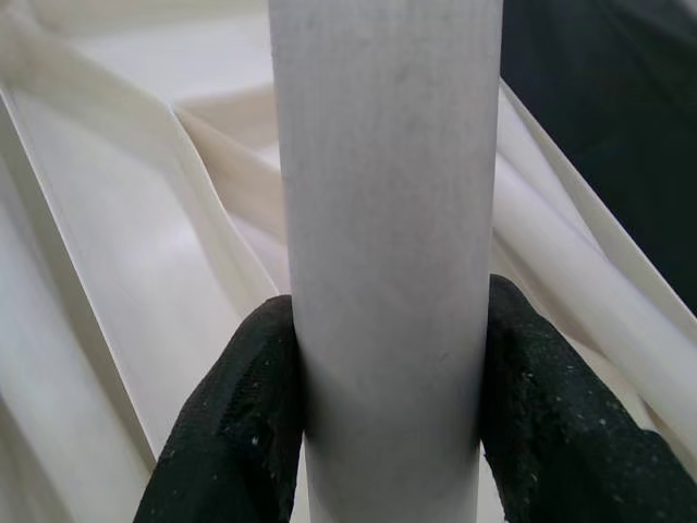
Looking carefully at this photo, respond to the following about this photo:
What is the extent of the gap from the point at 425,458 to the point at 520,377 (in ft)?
0.07

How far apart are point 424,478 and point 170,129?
21.0 cm

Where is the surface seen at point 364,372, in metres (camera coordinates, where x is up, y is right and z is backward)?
(-0.018, 0.003, -0.068)

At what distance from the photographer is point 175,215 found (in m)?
0.21

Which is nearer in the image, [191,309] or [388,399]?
[388,399]

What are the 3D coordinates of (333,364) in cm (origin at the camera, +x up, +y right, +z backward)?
(-1.7, -0.2, -7.0)

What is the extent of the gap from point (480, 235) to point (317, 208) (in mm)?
25

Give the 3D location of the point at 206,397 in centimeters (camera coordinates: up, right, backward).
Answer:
(-2.1, -2.1, -6.5)

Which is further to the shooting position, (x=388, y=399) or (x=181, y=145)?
(x=181, y=145)

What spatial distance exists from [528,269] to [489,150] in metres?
0.17

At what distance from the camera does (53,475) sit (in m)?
0.15

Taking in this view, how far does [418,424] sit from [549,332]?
0.03 metres

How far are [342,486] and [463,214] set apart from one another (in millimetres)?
52

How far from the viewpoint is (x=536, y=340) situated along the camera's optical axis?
0.219 feet

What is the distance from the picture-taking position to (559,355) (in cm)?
6.4

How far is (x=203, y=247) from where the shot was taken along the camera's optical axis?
0.20 metres

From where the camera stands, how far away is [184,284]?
0.20 metres

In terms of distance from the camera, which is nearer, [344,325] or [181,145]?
[344,325]

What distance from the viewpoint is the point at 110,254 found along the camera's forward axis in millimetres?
199

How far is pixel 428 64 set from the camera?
57 millimetres

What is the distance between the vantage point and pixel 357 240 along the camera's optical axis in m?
0.06
